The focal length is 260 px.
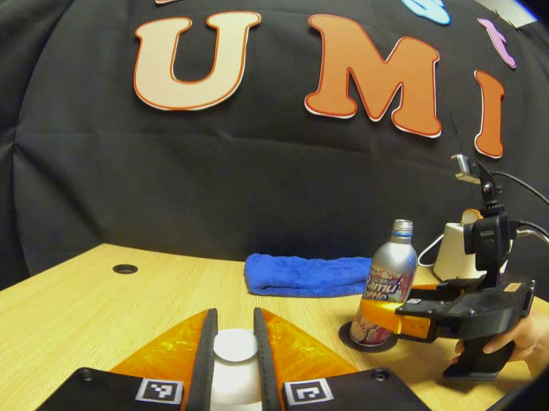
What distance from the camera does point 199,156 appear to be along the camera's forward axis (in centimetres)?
55.1

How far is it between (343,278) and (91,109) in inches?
29.28

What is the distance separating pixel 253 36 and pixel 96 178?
562 mm

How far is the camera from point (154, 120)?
1.694ft

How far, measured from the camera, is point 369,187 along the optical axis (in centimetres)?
57.2

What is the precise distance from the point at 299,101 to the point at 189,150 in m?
0.281

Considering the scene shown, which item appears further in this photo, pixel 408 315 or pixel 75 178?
pixel 75 178

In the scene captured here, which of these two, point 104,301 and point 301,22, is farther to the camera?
point 301,22

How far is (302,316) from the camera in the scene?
39.1 centimetres

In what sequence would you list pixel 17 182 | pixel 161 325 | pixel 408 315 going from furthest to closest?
pixel 17 182 > pixel 161 325 > pixel 408 315

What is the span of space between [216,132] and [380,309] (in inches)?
19.53

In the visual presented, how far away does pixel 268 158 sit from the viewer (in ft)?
1.824

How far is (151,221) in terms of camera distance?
1.932ft

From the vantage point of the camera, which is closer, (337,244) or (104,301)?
(104,301)

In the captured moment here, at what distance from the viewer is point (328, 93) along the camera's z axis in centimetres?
51.1

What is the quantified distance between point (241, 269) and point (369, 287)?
36.1 centimetres

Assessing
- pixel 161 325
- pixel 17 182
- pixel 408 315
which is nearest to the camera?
pixel 408 315

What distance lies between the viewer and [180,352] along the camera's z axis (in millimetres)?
93

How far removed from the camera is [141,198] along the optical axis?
0.568 metres

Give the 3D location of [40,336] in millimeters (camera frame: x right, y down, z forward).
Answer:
(-289, 200, 176)

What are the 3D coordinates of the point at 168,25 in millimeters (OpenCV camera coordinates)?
(-243, -526, 449)

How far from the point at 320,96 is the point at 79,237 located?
2.469 ft

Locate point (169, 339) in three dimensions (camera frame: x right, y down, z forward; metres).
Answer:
(-0.049, 0.077, 0.103)
